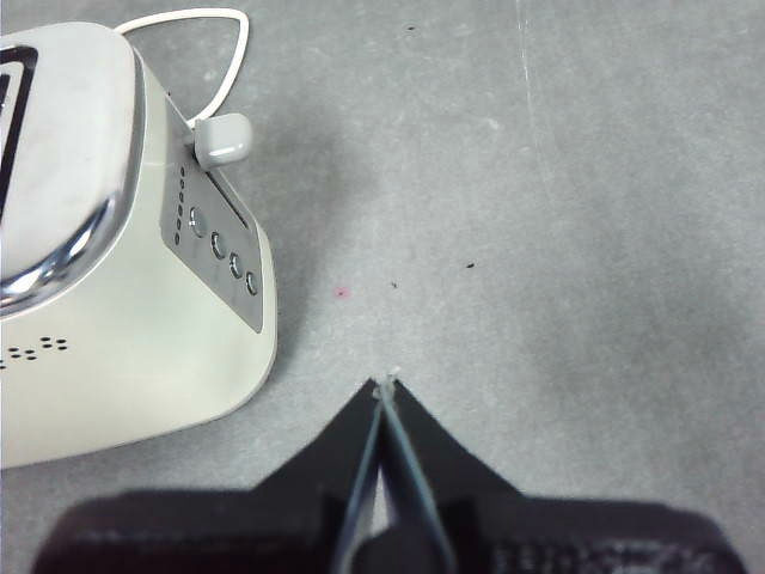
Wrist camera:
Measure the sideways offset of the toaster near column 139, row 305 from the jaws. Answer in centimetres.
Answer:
Estimate: 10.3 cm to the left.
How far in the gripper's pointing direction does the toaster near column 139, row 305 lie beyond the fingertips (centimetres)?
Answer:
8.9 cm forward.
